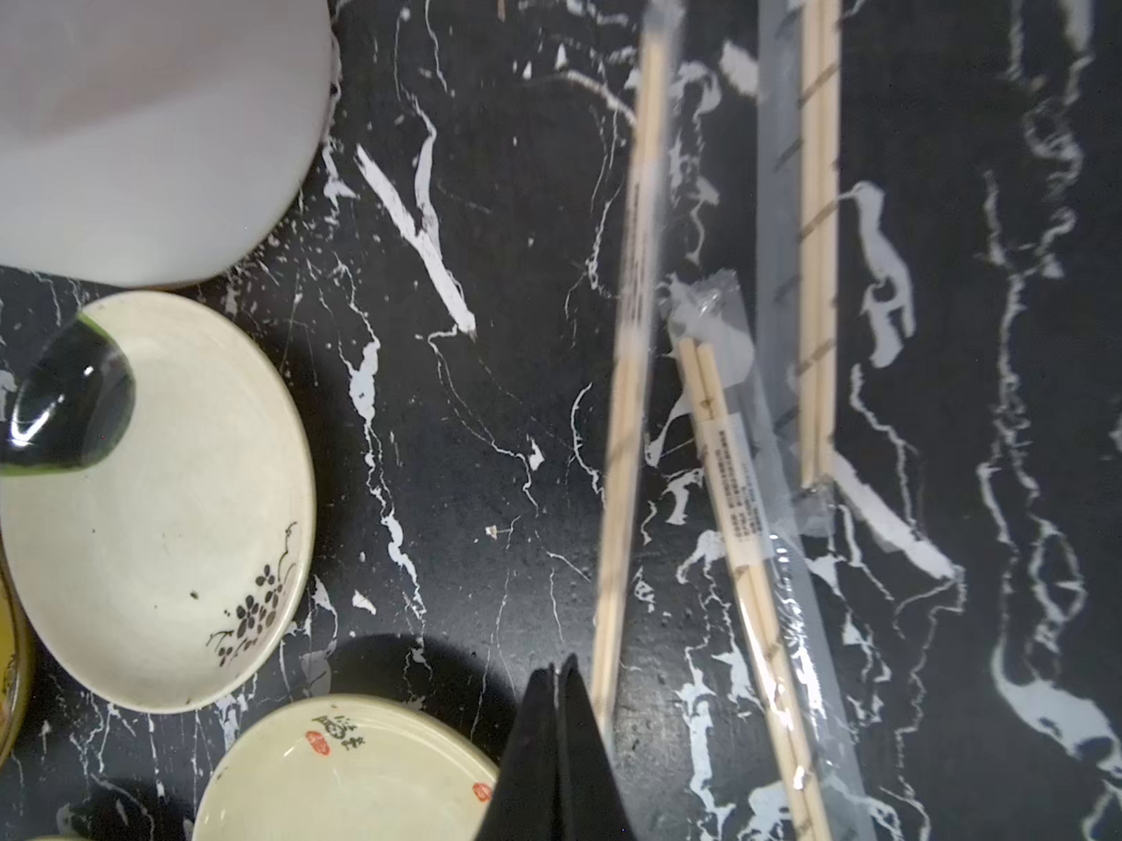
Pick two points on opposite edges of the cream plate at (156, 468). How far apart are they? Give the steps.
Physical span ~ 14.9 cm
Edges: (156, 292), (156, 711)
Span in pixels = 711 - 292 = 419 px
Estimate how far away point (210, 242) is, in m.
0.17
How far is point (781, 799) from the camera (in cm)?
15.2
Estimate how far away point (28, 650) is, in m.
0.20
